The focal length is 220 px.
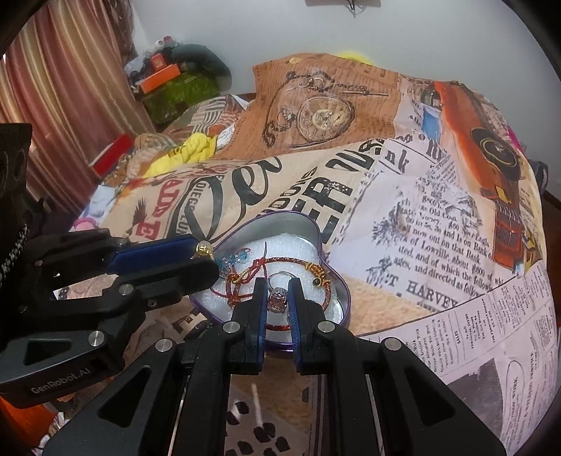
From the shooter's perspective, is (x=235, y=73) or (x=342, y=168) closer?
(x=342, y=168)

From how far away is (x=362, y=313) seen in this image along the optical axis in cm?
13.3

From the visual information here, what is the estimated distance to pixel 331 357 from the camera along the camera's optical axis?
0.065 metres

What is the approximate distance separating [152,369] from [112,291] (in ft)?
0.139

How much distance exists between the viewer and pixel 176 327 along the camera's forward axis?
14.6 cm

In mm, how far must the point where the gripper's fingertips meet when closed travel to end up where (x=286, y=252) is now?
35

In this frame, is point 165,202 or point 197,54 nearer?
point 165,202

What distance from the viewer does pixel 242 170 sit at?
0.263 metres

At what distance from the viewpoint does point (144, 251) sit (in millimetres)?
106

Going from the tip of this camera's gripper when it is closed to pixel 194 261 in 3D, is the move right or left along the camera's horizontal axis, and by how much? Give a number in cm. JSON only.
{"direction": "left", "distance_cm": 4.0}

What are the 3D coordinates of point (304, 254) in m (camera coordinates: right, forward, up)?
(0.022, 0.154, -0.016)

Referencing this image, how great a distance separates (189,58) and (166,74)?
0.652 ft

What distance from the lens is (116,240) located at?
0.109m

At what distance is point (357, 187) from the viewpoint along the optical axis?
0.626 ft

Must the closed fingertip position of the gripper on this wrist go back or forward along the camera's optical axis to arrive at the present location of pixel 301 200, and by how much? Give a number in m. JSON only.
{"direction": "forward", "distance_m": 0.066}

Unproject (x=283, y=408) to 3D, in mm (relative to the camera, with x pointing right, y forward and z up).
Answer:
(6, 99, -107)

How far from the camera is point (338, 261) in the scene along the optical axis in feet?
0.540

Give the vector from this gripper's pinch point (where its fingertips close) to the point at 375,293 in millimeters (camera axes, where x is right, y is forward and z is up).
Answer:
(72, 9, -8)

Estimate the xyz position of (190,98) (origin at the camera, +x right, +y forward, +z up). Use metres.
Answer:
(-0.583, 1.238, 0.939)

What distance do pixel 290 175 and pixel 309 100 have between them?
288 millimetres

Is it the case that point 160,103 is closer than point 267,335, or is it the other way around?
point 267,335

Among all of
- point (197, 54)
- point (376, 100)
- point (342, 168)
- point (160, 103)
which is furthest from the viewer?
point (160, 103)

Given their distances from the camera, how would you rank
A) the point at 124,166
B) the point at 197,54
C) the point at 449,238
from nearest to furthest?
1. the point at 449,238
2. the point at 124,166
3. the point at 197,54

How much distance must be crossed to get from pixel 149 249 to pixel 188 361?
0.229ft

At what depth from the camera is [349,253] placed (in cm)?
16.5

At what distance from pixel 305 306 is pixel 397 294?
0.084 metres

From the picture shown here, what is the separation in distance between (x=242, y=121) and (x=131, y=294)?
560 mm
